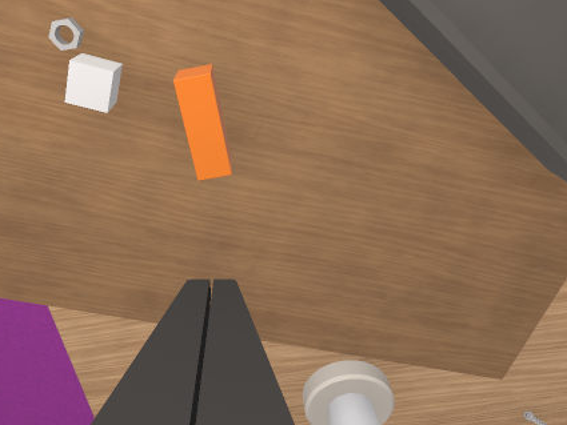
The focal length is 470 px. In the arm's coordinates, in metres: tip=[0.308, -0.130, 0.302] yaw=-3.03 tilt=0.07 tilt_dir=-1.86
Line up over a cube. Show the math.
Cube: at (92, 83)
Spot straight below the gripper: (224, 88)
Gap right in the picture ≈ -0.088 m
Gap up in the picture ≈ 0.012 m
Picture right, in the arm's axes = (cos(yaw), sin(yaw)) = (cos(-3.03), sin(-3.03)) = (-0.994, -0.111)
Picture up, in the arm's axes = (-sin(yaw), cos(yaw)) = (0.111, -0.994)
Move = gap right × picture right + gap up × picture up = -0.088 × (-0.994, -0.111) + 0.012 × (0.111, -0.994) = (0.089, -0.002) m
New position = tip + move = (0.308, -0.130) + (0.089, -0.002) = (0.397, -0.132) m
Length of the move = √(0.089² + (-0.002)²) = 0.089 m
Lined up already (within 0.02 m)? 0.089 ≥ 0.02, so no
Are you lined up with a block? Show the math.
Block: at (203, 121)
Spot straight below the gripper: (224, 88)
Gap right in the picture ≈ -0.014 m
Gap up in the picture ≈ -0.015 m
Picture right, in the arm's axes = (cos(yaw), sin(yaw)) = (cos(-3.03), sin(-3.03)) = (-0.994, -0.111)
Picture up, in the arm's axes = (-sin(yaw), cos(yaw)) = (0.111, -0.994)
Move = gap right × picture right + gap up × picture up = -0.014 × (-0.994, -0.111) + (-0.015) × (0.111, -0.994) = (0.012, 0.016) m
New position = tip + move = (0.308, -0.130) + (0.012, 0.016) = (0.320, -0.114) m
Length of the move = √(0.012² + 0.016²) = 0.02000 m
Lined up (within 0.02 m)? 0.02000 ≥ 0.02, so no
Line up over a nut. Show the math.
Nut: at (58, 37)
Spot straight below the gripper: (224, 88)
Gap right in the picture ≈ -0.113 m
Gap up in the picture ≈ 0.039 m
Picture right, in the arm's axes = (cos(yaw), sin(yaw)) = (cos(-3.03), sin(-3.03)) = (-0.994, -0.111)
Picture up, in the arm's axes = (-sin(yaw), cos(yaw)) = (0.111, -0.994)
Move = gap right × picture right + gap up × picture up = -0.113 × (-0.994, -0.111) + 0.039 × (0.111, -0.994) = (0.117, -0.026) m
New position = tip + move = (0.308, -0.130) + (0.117, -0.026) = (0.425, -0.156) m
Length of the move = √(0.117² + (-0.026)²) = 0.120 m
Lined up already (within 0.02 m)? 0.120 ≥ 0.02, so no
